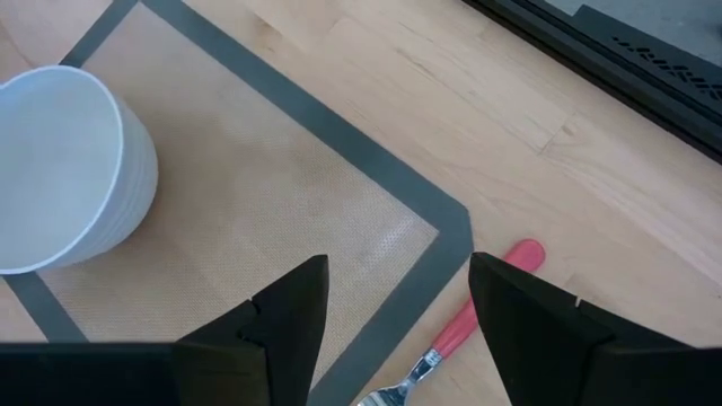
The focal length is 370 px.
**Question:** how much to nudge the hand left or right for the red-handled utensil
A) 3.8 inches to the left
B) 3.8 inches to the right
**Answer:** B)

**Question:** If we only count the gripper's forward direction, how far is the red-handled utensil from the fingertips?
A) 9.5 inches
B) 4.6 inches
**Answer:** B)

